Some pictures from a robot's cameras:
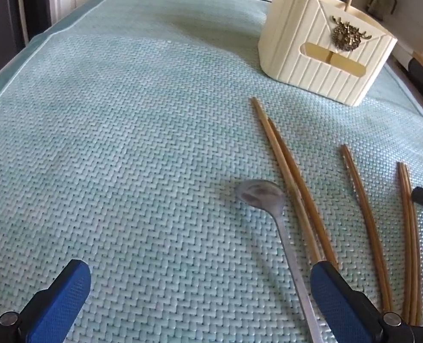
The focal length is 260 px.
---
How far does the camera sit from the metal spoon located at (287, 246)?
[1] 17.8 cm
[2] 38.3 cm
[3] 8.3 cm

[1] 17.8 cm

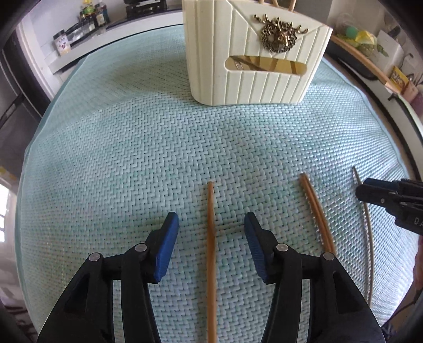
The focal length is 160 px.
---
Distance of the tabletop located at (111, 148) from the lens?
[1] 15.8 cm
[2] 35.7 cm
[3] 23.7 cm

[1] 15.8 cm

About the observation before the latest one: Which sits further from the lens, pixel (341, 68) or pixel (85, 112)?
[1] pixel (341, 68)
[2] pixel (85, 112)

[1] pixel (341, 68)

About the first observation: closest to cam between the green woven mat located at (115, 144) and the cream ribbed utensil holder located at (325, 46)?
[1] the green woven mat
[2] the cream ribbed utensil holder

[1] the green woven mat

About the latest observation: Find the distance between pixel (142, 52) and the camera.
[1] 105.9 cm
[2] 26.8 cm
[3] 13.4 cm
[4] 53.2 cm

[2] 26.8 cm

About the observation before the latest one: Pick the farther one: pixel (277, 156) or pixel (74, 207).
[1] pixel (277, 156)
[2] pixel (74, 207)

[1] pixel (277, 156)

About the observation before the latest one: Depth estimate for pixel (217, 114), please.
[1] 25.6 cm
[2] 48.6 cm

[1] 25.6 cm

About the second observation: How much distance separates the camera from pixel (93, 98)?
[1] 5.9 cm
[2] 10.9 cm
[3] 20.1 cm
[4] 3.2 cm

[3] 20.1 cm

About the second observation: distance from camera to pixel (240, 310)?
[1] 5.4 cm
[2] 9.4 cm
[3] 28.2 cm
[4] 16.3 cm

[2] 9.4 cm

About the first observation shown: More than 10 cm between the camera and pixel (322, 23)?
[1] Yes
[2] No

[1] Yes

